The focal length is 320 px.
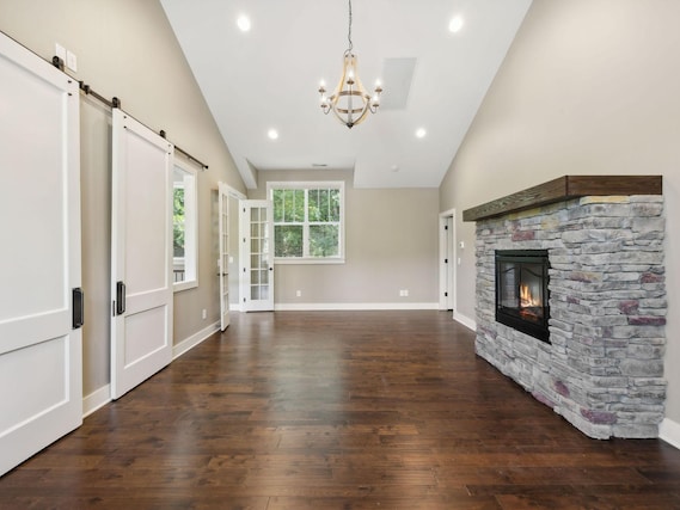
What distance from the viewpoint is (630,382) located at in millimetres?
2016

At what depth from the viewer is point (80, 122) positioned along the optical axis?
7.80 ft

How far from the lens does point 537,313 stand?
8.59 ft

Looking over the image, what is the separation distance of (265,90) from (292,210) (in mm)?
2692

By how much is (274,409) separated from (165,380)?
1.29m

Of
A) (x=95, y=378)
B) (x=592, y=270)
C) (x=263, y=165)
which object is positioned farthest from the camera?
(x=263, y=165)

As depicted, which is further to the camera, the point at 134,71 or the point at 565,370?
the point at 134,71

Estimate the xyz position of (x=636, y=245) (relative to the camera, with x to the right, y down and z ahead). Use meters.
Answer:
(1.92, -0.06, 2.02)

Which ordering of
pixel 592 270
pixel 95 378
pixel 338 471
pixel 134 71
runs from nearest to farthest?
1. pixel 338 471
2. pixel 592 270
3. pixel 95 378
4. pixel 134 71

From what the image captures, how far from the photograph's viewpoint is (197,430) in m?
2.15

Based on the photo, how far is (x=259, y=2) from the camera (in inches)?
139

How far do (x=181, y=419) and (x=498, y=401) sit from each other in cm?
243

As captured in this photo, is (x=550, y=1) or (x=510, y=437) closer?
(x=510, y=437)

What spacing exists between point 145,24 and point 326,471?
4.23 m

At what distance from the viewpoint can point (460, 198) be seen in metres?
5.40

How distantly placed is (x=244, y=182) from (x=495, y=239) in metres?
4.93

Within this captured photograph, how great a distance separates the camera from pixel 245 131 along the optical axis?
205 inches

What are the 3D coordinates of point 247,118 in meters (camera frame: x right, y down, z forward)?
(-1.43, -2.13, 4.95)

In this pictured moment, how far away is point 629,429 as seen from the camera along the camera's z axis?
79.3 inches

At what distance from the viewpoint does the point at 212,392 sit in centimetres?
273

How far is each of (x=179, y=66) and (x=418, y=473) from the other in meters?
4.71

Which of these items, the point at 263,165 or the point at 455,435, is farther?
the point at 263,165

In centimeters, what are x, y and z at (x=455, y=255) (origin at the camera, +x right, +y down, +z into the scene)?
(206, 0, 558)
